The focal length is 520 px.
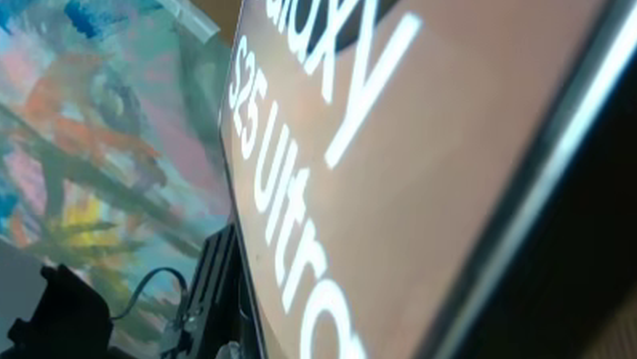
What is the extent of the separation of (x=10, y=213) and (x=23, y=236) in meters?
0.083

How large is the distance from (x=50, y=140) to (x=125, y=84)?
0.248 m

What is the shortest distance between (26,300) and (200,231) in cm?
84.3

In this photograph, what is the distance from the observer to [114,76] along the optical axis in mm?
873

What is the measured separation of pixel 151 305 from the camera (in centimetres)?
137.4

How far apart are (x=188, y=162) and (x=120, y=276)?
1.620 ft

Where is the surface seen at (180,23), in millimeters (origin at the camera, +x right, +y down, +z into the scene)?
(-216, -243, 794)

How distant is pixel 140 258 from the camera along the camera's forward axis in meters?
1.237

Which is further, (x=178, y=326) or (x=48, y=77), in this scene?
(x=48, y=77)

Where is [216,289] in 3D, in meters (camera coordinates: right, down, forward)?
(-0.091, 0.098, 0.453)

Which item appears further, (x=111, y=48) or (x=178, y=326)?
(x=111, y=48)

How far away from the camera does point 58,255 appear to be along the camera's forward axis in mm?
1267

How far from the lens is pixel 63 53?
0.849m

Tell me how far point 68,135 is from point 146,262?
0.399 m

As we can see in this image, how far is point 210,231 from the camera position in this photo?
3.691 ft

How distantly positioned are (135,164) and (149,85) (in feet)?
0.668

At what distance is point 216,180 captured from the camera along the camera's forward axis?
3.338 feet

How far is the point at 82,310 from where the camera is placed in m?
0.329

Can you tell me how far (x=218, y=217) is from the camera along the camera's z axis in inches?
42.91

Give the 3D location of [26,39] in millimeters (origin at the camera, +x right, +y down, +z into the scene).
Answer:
(-499, -241, 835)
